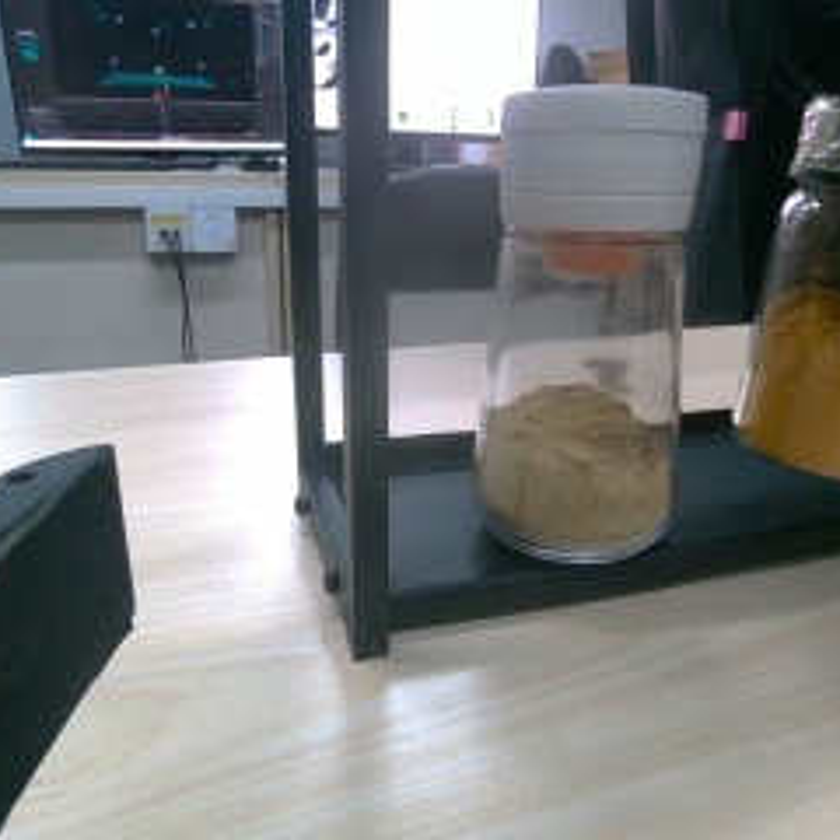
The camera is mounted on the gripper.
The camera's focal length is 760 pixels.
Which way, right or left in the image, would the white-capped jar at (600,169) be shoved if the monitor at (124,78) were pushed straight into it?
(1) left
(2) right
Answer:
2
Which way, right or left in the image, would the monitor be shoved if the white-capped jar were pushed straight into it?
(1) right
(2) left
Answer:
2
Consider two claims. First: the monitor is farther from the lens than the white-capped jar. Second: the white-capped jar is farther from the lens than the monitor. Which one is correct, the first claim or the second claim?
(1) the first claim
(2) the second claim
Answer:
1
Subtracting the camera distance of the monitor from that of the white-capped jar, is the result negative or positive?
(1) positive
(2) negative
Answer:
2
